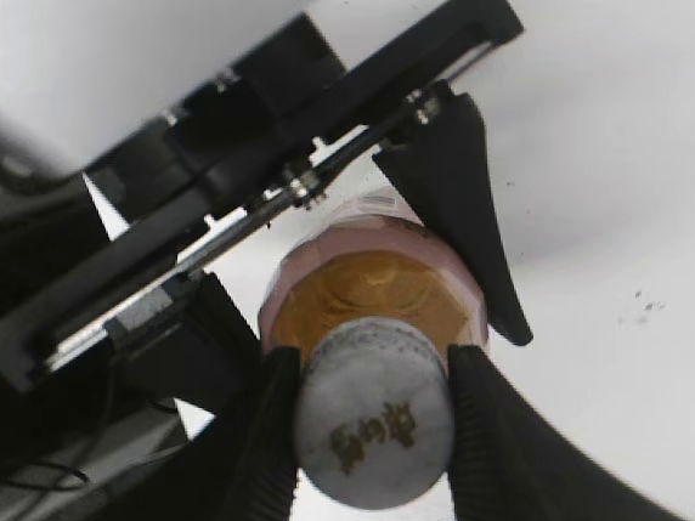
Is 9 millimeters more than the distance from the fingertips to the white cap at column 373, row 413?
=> No.
